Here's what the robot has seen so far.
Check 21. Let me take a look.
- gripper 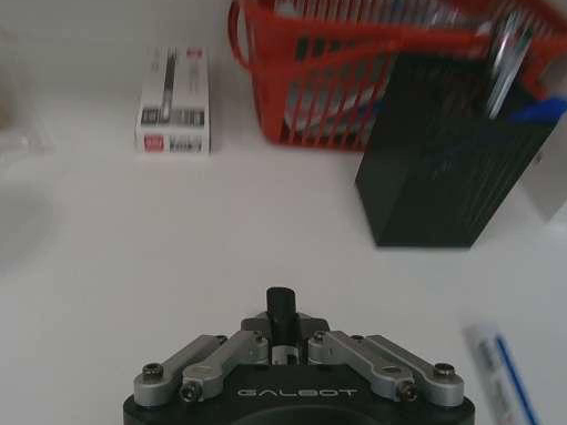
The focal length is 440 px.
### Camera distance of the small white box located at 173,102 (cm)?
About 34.8 centimetres from the camera.

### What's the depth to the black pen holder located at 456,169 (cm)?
Approximately 26.0 centimetres.

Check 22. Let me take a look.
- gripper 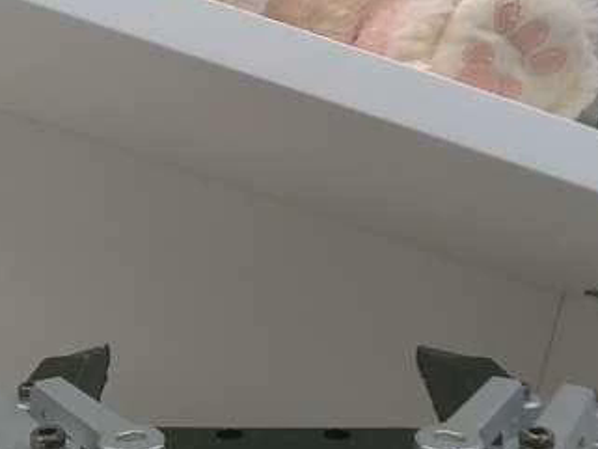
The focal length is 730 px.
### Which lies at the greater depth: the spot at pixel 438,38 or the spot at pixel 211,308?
I think the spot at pixel 211,308.

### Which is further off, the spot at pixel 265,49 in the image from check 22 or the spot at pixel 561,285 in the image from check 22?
The spot at pixel 561,285 in the image from check 22 is further.

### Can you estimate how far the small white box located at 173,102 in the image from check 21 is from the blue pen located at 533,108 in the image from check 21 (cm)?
Somewhere around 24.9 centimetres.

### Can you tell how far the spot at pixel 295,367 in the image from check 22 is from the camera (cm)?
44.1 centimetres.

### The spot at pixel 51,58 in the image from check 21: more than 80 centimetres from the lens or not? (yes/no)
No.

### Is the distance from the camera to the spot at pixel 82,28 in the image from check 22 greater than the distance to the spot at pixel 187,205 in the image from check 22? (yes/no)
No.

